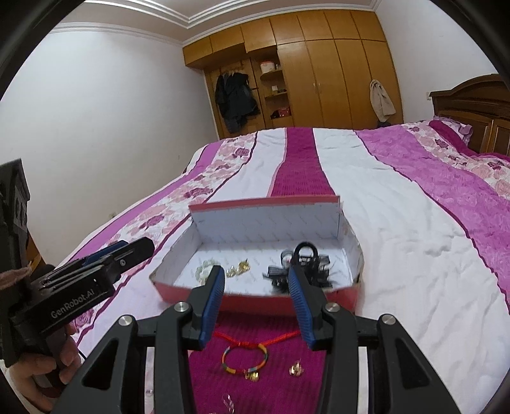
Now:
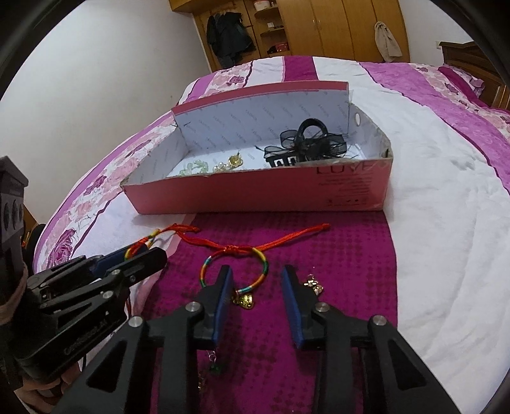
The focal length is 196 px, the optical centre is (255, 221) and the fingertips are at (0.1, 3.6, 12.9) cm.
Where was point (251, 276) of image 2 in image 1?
[257, 361]
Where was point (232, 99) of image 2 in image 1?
[242, 206]
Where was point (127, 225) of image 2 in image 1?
[152, 307]
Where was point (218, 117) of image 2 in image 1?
[229, 219]
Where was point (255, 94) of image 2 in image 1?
[262, 205]
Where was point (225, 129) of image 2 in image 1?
[235, 229]
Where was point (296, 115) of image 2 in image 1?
[295, 223]
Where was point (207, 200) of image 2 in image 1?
[224, 305]
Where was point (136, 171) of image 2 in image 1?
[161, 266]
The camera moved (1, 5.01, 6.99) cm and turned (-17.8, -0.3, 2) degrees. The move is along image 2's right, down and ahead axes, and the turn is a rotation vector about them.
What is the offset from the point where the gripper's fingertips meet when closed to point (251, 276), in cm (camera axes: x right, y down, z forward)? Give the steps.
Same point in image 1: (257, 361)
Lens distortion: too large to triangulate
Depth by eye ≈ 12.7 cm
Right of the camera = (x − centre x) × depth / focal length = (251 − 255) × 12.7 / 196 = -0.3 cm
Down from the camera = (y − centre y) × depth / focal length = (276 − 221) × 12.7 / 196 = 3.6 cm
From the fingertips = (right, down, depth) − fingertips = (-0.3, 3.6, 12.7) − (0.1, 3.6, 12.9) = (-0.4, 0.0, -0.2) cm
Between the fingers? yes
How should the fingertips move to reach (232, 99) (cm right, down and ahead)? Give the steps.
Same point in image 1: (242, 206)
Lens distortion: too large to triangulate
Depth by eye ≈ 23.9 cm
Right of the camera ≈ -3.2 cm
Down from the camera ≈ -17.4 cm
From the fingertips = (right, down, depth) − fingertips = (-3.2, -17.4, 23.9) − (0.1, 3.6, 12.9) = (-3.3, -21.0, 11.0) cm
Between the fingers? no
